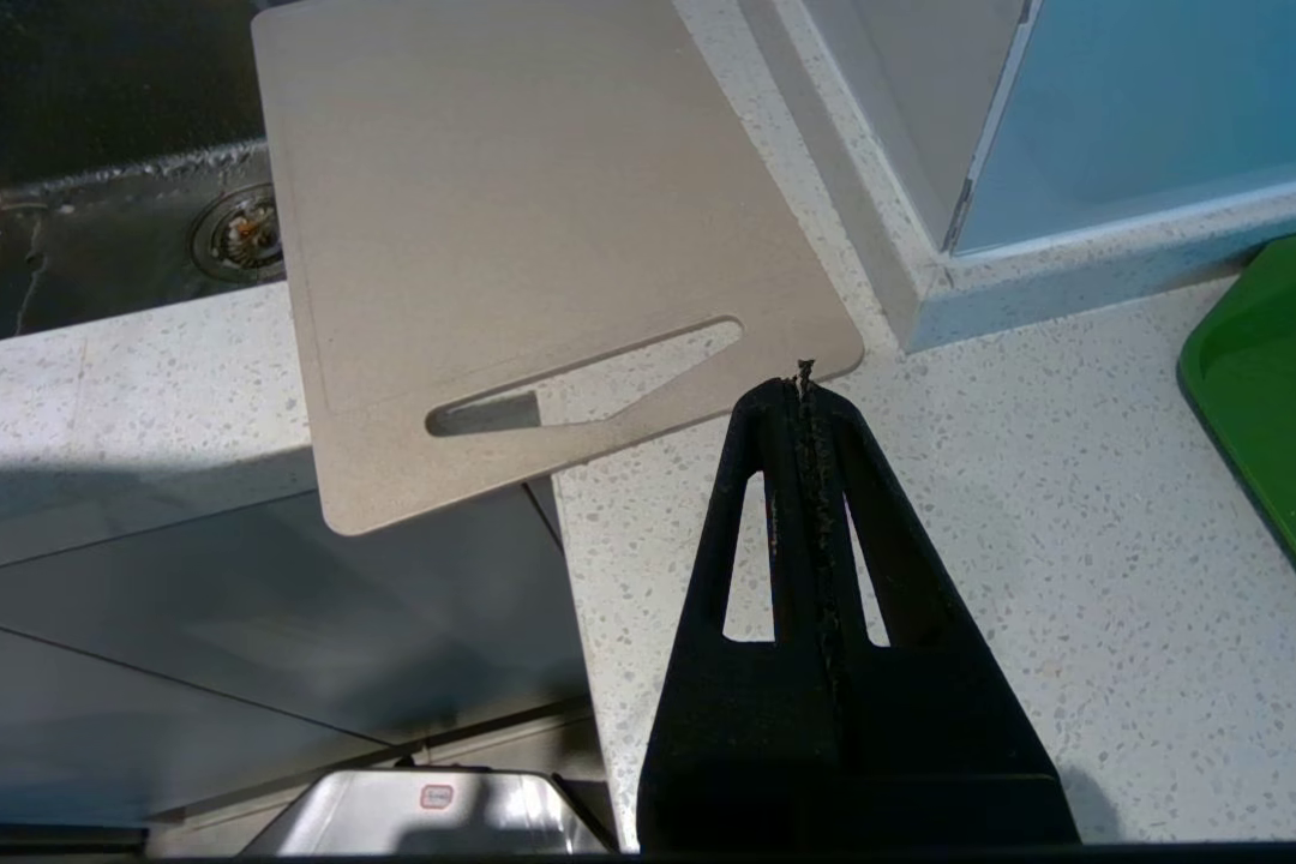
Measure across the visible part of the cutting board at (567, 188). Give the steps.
Actual size ≈ 24.4 cm
Edge pixels: (289, 280), (744, 131)
Apparent size = √((744 - 289)² + (280 - 131)²) = 479 px
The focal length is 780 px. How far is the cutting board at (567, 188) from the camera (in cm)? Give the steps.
Distance = focal length × actual size / apparent size = 780 × 24.4 / 479 = 39.7 cm
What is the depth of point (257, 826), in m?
1.05
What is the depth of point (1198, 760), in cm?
27.3
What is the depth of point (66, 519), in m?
0.34
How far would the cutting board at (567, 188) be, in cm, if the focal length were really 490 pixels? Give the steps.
Distance = focal length × actual size / apparent size = 490 × 24.4 / 479 = 25.0 cm
